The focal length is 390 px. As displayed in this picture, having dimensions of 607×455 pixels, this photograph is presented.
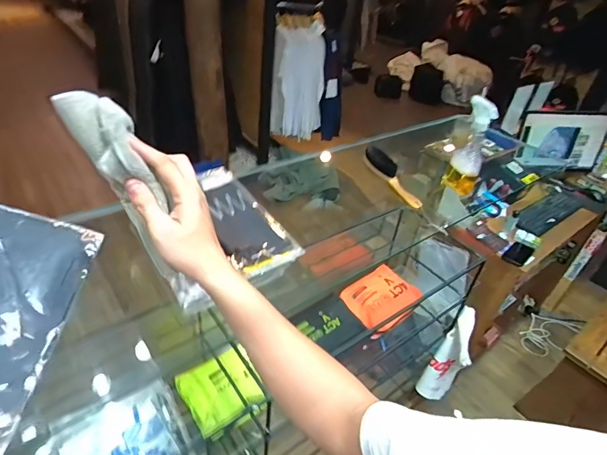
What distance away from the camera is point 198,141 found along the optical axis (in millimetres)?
2704

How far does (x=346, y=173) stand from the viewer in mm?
2922

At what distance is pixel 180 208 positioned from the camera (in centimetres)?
38.7

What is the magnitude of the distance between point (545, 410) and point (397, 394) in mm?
596

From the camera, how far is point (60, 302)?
0.51 meters

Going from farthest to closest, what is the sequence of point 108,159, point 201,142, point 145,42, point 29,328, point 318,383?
point 201,142 → point 145,42 → point 29,328 → point 318,383 → point 108,159

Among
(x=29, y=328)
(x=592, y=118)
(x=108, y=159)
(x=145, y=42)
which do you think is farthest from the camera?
(x=145, y=42)

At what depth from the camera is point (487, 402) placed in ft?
5.62

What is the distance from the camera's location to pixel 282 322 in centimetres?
43.5

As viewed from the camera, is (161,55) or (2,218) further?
(161,55)

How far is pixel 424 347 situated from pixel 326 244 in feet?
2.03

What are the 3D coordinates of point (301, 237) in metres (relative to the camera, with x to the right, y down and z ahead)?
(-0.012, 0.064, 2.374)

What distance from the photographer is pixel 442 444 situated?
33.3 cm

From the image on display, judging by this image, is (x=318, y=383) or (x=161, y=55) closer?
(x=318, y=383)

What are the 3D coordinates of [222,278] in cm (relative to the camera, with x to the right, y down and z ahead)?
(-8.3, 5.2, 39.6)

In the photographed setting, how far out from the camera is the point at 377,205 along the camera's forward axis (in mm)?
2763

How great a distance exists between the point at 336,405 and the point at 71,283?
380mm

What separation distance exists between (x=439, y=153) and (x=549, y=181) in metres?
0.62

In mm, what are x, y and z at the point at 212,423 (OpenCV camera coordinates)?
(-237, 512, 1012)

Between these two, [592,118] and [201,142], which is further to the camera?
[201,142]

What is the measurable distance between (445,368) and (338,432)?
3.748 feet

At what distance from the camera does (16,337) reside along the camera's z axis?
469 millimetres

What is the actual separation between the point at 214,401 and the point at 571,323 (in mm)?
1946
